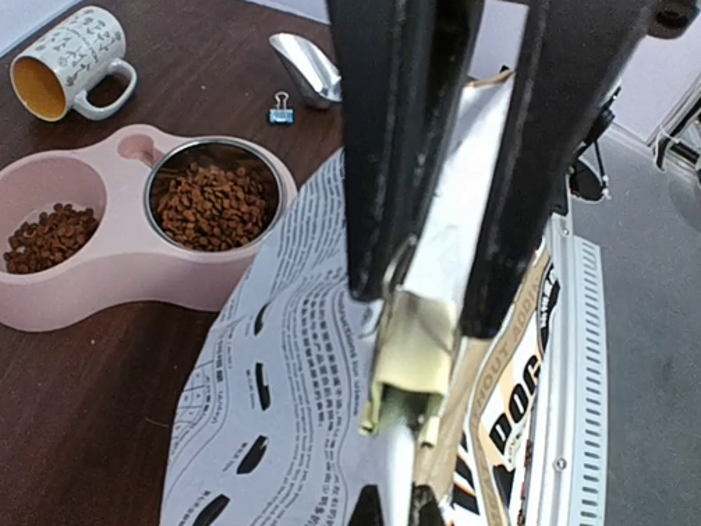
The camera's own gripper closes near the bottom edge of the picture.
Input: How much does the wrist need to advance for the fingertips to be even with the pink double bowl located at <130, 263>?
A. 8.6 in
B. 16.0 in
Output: A
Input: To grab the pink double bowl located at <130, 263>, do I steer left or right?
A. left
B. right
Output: A
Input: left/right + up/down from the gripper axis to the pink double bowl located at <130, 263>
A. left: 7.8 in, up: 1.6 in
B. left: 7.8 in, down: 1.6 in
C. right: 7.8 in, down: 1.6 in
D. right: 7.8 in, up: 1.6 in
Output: B
